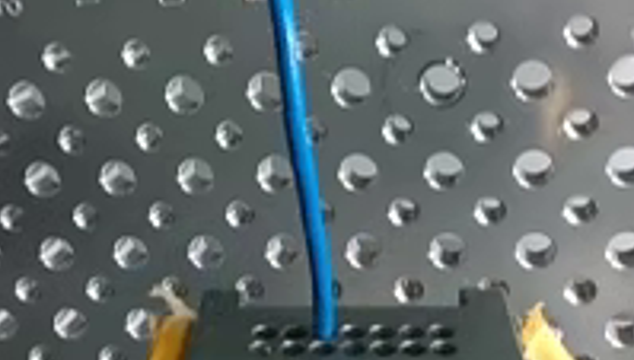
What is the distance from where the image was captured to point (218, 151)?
22.8cm

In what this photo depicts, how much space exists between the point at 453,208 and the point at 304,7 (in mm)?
57

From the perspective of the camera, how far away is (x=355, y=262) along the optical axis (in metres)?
0.232

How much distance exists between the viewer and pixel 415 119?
0.216 m

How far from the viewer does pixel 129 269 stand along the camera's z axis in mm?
244

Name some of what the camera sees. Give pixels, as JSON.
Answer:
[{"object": "blue cable", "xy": [294, 125]}]

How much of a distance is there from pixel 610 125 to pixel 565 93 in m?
0.012

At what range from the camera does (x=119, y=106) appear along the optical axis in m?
0.230

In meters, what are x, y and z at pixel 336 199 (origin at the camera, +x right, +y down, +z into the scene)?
(0.005, 0.005, 0.226)

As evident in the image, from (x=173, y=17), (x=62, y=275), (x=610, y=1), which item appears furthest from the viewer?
(x=62, y=275)

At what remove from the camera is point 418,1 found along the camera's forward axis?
0.682 ft

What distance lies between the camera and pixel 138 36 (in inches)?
8.80

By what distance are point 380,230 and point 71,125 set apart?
79 mm

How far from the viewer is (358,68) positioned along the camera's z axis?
0.706ft

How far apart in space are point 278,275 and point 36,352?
74 mm

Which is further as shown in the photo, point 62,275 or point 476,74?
point 62,275

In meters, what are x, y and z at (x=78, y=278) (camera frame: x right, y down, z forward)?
(-0.062, 0.025, 0.248)
